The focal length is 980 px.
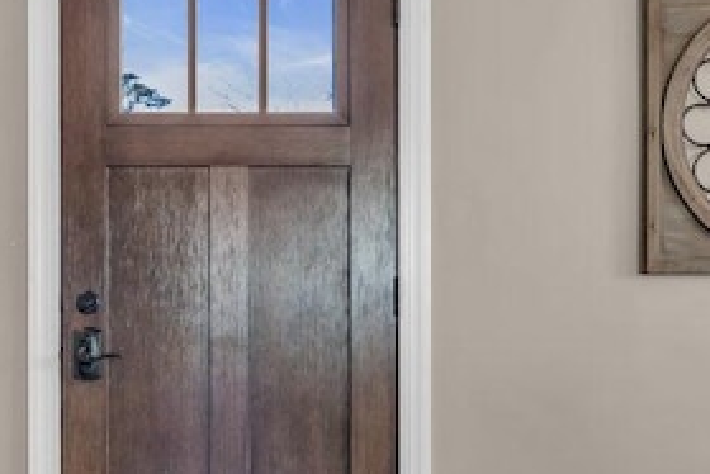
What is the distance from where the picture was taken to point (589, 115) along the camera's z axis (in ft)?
8.83

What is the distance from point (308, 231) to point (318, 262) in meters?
0.08

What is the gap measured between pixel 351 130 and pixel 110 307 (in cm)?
79

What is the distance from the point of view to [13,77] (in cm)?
249

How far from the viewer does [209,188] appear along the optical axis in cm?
255

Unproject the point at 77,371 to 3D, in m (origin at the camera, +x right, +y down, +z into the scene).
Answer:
(-0.73, 0.35, 2.47)

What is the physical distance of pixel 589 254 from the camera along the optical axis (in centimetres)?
267

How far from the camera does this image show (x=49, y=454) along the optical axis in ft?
8.01

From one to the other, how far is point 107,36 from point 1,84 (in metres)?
0.31

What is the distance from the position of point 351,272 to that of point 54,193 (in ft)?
2.64

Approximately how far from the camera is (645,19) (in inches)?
106

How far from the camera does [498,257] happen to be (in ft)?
8.67

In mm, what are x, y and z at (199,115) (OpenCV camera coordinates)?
(-413, -319, 2557)

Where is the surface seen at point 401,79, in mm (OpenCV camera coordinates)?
(115, -410, 2632)

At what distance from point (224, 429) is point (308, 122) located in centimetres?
84

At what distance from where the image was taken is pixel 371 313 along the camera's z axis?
260 centimetres

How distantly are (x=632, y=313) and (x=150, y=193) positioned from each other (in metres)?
1.31

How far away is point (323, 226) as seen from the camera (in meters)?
2.60
